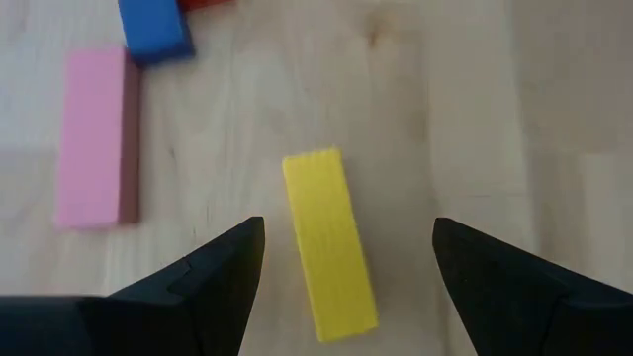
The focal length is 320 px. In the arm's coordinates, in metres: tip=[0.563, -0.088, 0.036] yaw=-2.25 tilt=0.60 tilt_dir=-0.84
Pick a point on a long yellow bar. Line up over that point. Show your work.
Long yellow bar: at (328, 242)
Where the gripper would land: (340, 240)
Offset right in the picture: about -0.004 m
Offset up in the picture: about -0.001 m
Picture right, in the arm's axes = (cos(yaw), sin(yaw)) = (cos(-2.25), sin(-2.25)) = (-0.628, -0.778)
Picture up, in the arm's axes = (-sin(yaw), cos(yaw)) = (0.778, -0.628)
Move = offset right * picture right + offset up * picture up = -0.004 * (-0.628, -0.778) + (-0.001) * (0.778, -0.628) = (0.002, 0.004) m
Target = tip + move = (0.563, -0.088) + (0.002, 0.004) = (0.565, -0.084) m
Length of the move = sqrt(0.002^2 + 0.004^2) = 0.004 m
Lined up already (within 0.02 m)? 0.004 < 0.02, so yes
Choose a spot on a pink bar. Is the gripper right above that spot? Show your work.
Pink bar: at (93, 138)
Where the gripper would land: (340, 240)
Offset right in the picture: about -0.099 m
Offset up in the picture: about 0.040 m
Picture right, in the arm's axes = (cos(yaw), sin(yaw)) = (cos(-2.25), sin(-2.25)) = (-0.628, -0.778)
Picture up, in the arm's axes = (-sin(yaw), cos(yaw)) = (0.778, -0.628)
Move = offset right * picture right + offset up * picture up = -0.099 * (-0.628, -0.778) + 0.040 * (0.778, -0.628) = (0.093, 0.052) m
Target = tip + move = (0.563, -0.088) + (0.093, 0.052) = (0.656, -0.036) m
Length of the move = sqrt(0.093^2 + 0.052^2) = 0.107 m
Lined up (within 0.02 m)? 0.107 >= 0.02, so no
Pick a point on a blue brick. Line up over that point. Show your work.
Blue brick: at (154, 28)
Where the gripper would land: (340, 240)
Offset right in the picture: about -0.079 m
Offset up in the picture: about 0.089 m
Picture right, in the arm's axes = (cos(yaw), sin(yaw)) = (cos(-2.25), sin(-2.25)) = (-0.628, -0.778)
Picture up, in the arm's axes = (-sin(yaw), cos(yaw)) = (0.778, -0.628)
Move = offset right * picture right + offset up * picture up = -0.079 * (-0.628, -0.778) + 0.089 * (0.778, -0.628) = (0.119, 0.006) m
Target = tip + move = (0.563, -0.088) + (0.119, 0.006) = (0.682, -0.082) m
Length of the move = sqrt(0.119^2 + 0.006^2) = 0.119 m
Lined up already (within 0.02 m)? 0.119 >= 0.02, so no
